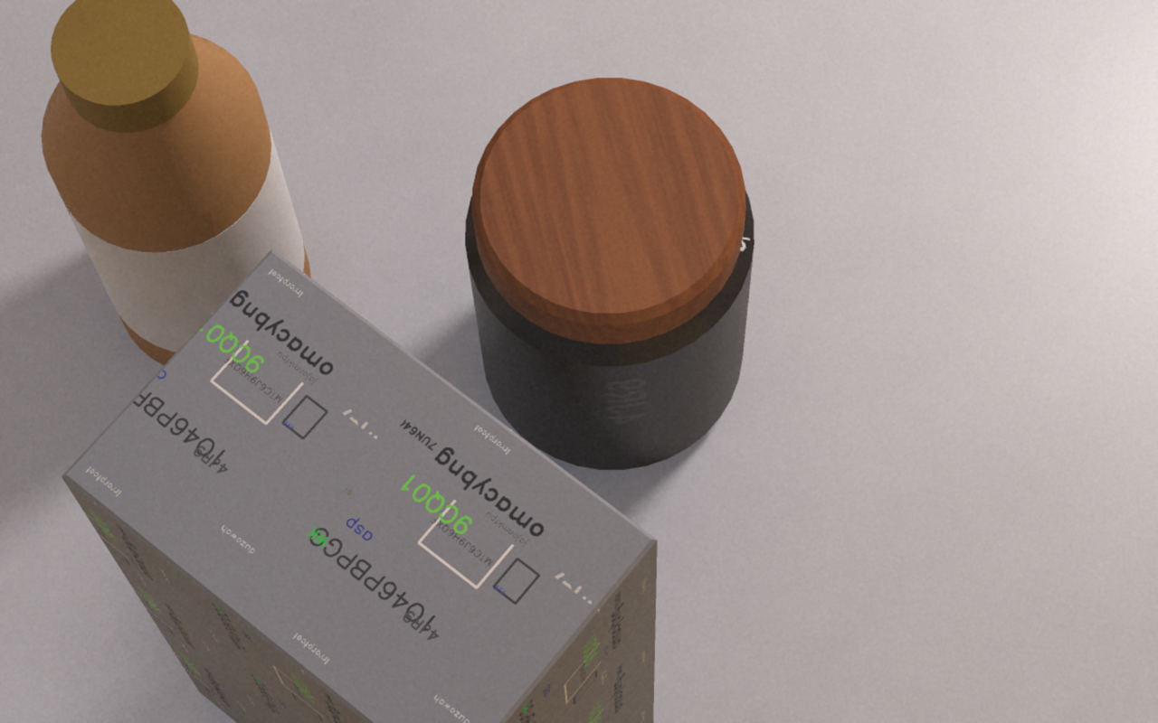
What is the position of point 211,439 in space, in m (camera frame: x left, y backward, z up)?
(0.069, -0.481, -0.015)

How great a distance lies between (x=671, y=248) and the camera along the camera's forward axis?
0.567 meters

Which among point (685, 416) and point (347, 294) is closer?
point (685, 416)

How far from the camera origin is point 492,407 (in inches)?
25.88

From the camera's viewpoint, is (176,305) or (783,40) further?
(783,40)

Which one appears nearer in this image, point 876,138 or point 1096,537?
point 1096,537

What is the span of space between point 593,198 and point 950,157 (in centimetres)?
14.7

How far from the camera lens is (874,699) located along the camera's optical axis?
0.627 m

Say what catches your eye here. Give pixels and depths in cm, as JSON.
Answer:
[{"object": "jar", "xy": [611, 271], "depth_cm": 56.5}]

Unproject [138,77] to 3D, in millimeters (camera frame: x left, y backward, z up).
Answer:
(94, -547, 61)

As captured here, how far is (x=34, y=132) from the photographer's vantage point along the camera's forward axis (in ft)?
2.263

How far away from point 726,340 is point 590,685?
120 millimetres

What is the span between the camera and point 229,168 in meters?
0.577

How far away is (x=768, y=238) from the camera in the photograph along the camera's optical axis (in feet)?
2.209

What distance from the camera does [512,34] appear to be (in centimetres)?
69.8

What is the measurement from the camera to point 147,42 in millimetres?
550

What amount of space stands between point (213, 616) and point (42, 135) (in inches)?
5.85

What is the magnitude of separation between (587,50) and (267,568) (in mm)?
263
